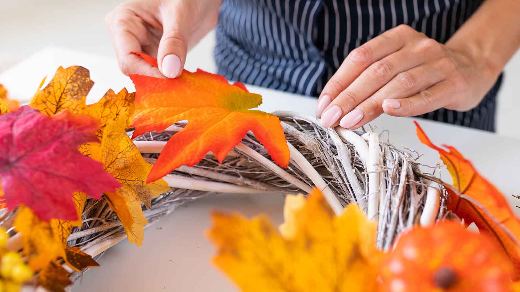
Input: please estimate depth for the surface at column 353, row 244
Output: I'd estimate 0.430 meters.
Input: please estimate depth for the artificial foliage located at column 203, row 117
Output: I'd estimate 0.581 meters.
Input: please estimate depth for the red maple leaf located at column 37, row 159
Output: I'd estimate 0.469 meters.
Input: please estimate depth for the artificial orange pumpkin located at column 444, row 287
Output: I'd estimate 0.397 meters.
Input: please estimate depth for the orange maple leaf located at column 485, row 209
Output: I'd estimate 0.495 meters.
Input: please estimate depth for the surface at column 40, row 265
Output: I'd estimate 0.483 meters.
